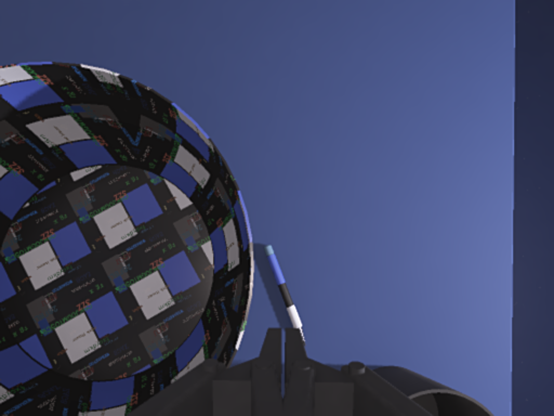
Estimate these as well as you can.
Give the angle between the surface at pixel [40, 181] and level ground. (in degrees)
61
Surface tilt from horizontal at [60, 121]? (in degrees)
71
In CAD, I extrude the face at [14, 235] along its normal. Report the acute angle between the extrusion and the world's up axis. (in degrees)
0
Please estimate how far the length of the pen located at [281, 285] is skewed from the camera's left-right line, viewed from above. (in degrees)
69
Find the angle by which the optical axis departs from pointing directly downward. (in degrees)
9
